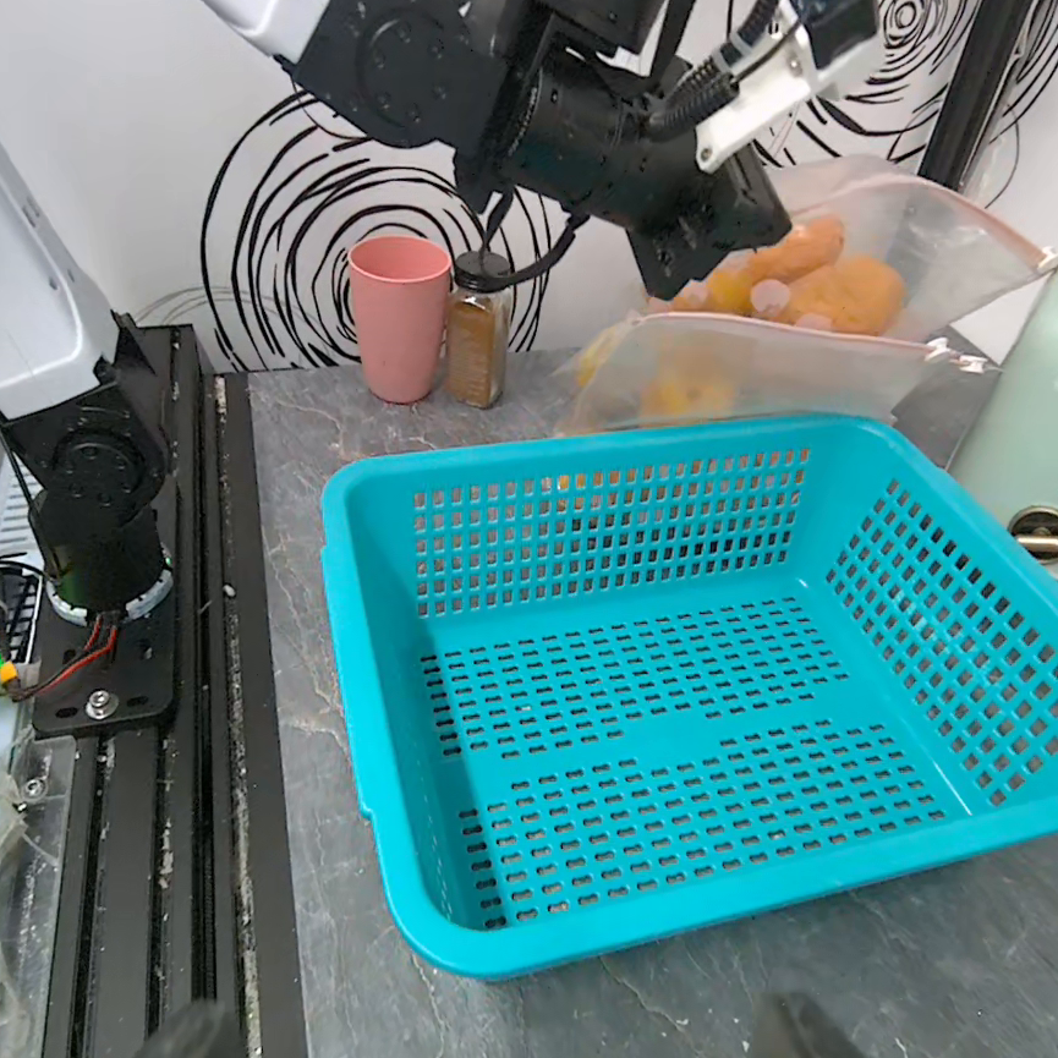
Q1. For my lab report, what is the width of the pink cup near (399, 288)? Report lengths in cm. A rough figure will do. Return JSON.
A1. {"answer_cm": 7}

Q2. In this picture, how far from the camera is the pink cup near (399, 288)? Report lengths in cm. A rough figure will do. Return JSON.
A2. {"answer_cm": 60}

